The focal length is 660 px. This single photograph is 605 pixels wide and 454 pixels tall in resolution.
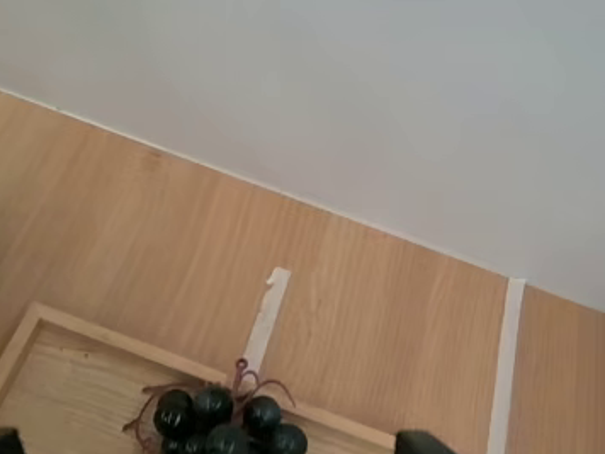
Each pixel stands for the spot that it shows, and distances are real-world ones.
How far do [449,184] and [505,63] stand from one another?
0.100 metres

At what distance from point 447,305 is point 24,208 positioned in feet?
0.953

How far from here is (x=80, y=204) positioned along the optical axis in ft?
1.426

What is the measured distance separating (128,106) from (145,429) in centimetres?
21.5

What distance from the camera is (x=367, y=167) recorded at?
43.0 cm

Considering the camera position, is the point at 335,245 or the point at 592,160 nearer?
the point at 592,160

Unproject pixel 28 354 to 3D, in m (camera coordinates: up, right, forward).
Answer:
(-0.072, -0.156, 0.364)

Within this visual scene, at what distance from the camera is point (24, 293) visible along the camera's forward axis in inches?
15.51

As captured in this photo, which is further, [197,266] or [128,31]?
[197,266]

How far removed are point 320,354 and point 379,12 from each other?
0.205m

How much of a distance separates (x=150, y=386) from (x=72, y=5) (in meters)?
0.226

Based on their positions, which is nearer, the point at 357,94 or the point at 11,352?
the point at 11,352

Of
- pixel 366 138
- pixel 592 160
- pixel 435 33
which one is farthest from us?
pixel 366 138

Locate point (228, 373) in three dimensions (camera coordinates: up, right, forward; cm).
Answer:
(-9.0, -4.5, 39.6)

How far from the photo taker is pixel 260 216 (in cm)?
46.1

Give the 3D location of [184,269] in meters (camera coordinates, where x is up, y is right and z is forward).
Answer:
(-0.028, -0.077, 0.427)

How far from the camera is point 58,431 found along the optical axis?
1.143 feet

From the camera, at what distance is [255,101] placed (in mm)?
410

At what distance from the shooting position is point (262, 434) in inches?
13.38

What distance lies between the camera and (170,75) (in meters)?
0.413

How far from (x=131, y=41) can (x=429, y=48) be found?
0.175m

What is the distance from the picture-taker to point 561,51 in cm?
32.6

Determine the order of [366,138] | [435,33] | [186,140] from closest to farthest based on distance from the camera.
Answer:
1. [435,33]
2. [366,138]
3. [186,140]
